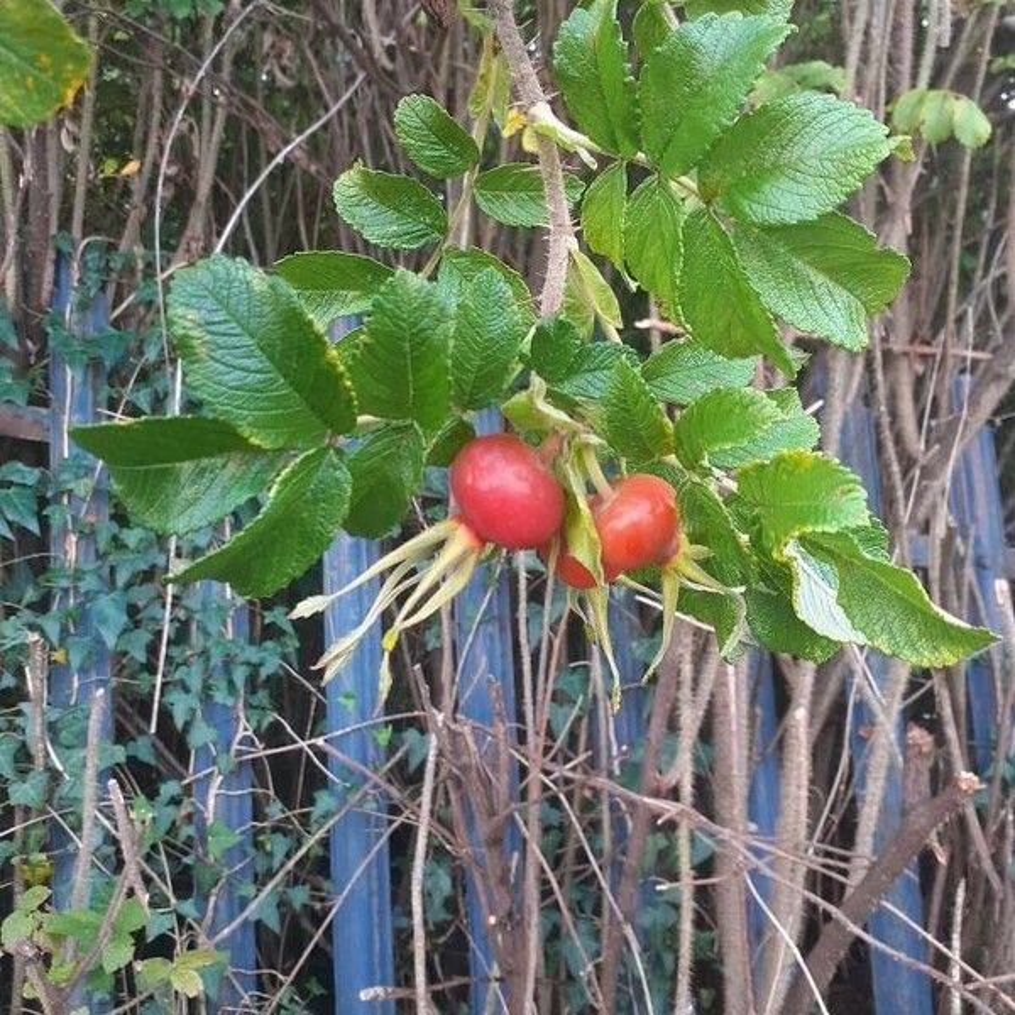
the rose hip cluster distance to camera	36.6 cm
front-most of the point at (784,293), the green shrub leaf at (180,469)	The green shrub leaf at (180,469)
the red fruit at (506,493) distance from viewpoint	36.3 cm
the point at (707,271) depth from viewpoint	39.1 cm
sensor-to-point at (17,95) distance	33.7 cm
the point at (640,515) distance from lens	36.5 cm
